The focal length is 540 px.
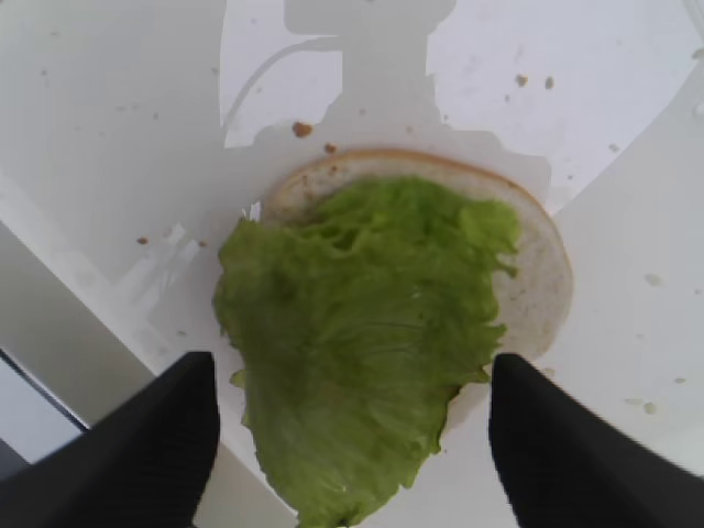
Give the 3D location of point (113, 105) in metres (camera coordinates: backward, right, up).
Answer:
(-0.138, -0.062, 0.036)

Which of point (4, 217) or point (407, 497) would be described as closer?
point (4, 217)

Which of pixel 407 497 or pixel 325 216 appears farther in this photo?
pixel 407 497

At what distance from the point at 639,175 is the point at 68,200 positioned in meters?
0.153

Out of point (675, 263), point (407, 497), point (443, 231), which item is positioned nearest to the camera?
point (443, 231)

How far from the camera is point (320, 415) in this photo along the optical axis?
5.17 inches

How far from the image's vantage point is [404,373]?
0.135 m

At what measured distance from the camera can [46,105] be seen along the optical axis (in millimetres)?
139

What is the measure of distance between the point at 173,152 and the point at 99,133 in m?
0.019

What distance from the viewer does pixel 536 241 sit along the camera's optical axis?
135mm

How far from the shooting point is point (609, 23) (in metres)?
0.126

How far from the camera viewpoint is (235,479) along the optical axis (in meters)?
0.086

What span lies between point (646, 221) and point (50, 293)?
0.168 metres

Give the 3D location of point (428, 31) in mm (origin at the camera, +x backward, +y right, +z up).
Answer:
(-128, 17, 51)

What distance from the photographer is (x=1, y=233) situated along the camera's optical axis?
0.152 meters

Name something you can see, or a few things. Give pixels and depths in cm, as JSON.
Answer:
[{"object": "light-green lettuce", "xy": [363, 331], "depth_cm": 12.8}, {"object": "cream tray", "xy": [616, 133], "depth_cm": 13.6}]

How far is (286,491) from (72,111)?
112mm

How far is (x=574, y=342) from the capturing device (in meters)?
0.162
